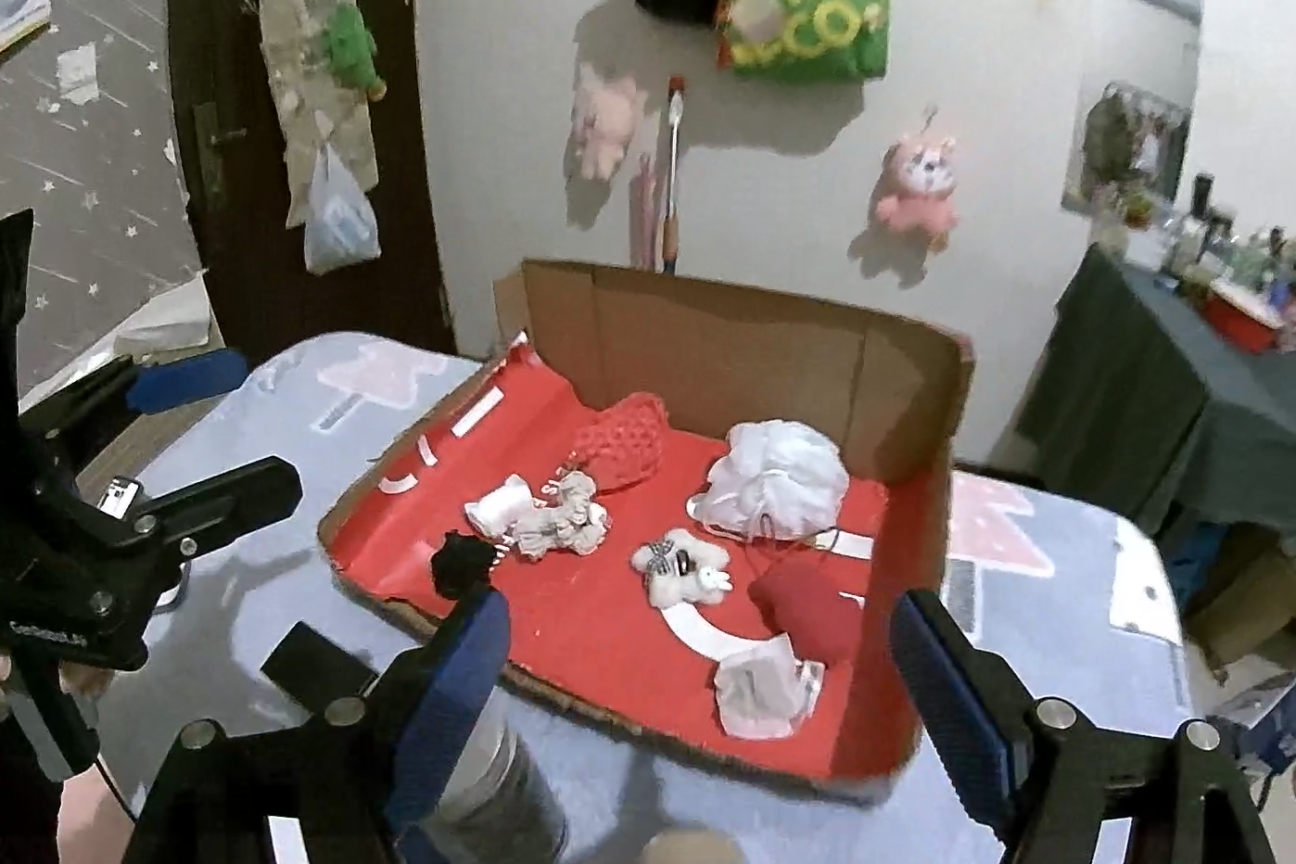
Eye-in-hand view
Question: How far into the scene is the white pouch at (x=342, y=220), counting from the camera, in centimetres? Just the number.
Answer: 112.0

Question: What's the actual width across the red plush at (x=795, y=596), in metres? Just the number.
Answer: 0.038

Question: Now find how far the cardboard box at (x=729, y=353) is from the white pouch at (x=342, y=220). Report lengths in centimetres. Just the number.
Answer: 121.6

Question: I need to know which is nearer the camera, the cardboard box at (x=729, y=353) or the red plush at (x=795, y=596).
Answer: red plush

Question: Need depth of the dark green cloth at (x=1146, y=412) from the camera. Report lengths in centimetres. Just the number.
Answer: 69.3

